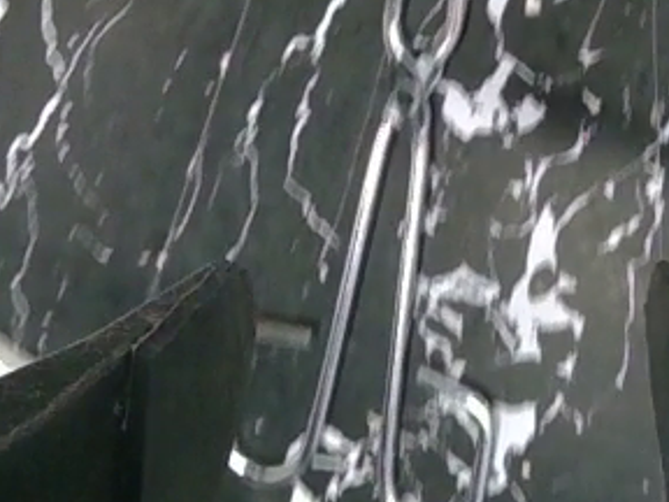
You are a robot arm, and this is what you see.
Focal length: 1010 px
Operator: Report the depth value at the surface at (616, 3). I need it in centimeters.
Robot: 21.6 cm
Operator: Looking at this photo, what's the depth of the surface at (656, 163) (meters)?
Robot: 0.224 m
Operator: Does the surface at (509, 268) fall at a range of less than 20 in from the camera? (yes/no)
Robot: yes
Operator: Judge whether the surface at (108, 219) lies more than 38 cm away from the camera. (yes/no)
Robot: no
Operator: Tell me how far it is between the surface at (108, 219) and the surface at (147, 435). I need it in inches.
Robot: 7.3 in
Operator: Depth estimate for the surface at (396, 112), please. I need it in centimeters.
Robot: 24.3 cm
